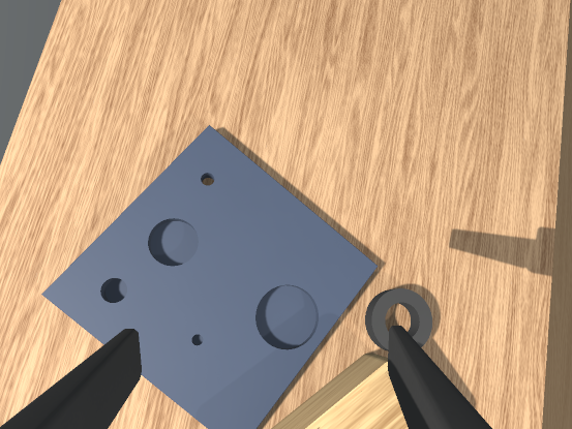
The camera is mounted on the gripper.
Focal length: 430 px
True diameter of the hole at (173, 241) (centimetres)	4.0cm
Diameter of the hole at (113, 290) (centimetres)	2.0cm
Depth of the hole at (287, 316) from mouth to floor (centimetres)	1.1cm
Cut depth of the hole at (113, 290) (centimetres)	1.3cm
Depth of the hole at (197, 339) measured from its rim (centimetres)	0.7cm
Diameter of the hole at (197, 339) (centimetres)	0.9cm
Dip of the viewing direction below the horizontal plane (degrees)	76°
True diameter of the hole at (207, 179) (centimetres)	1.1cm
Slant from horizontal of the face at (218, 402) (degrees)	0°
